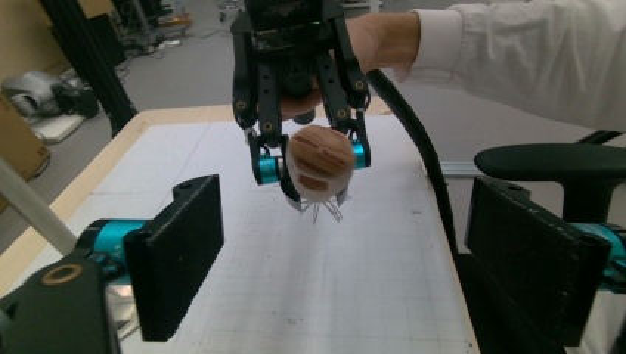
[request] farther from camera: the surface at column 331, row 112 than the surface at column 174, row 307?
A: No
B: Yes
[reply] B
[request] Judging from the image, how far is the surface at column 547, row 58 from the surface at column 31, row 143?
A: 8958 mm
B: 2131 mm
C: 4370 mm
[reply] B
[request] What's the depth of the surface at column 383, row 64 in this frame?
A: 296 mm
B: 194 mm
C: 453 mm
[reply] A
